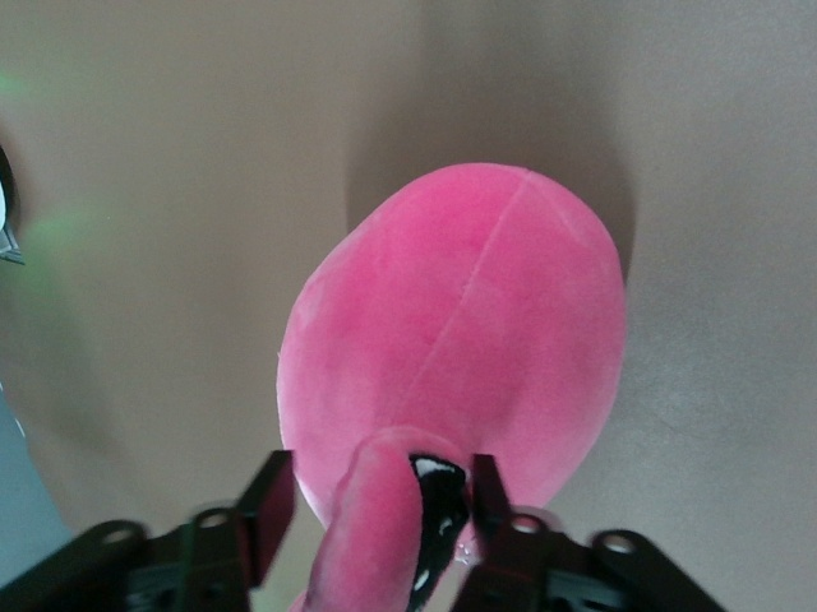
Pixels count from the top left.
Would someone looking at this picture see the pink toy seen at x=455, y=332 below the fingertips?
no
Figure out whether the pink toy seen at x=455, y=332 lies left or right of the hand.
right
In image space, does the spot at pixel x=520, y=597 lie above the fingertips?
no
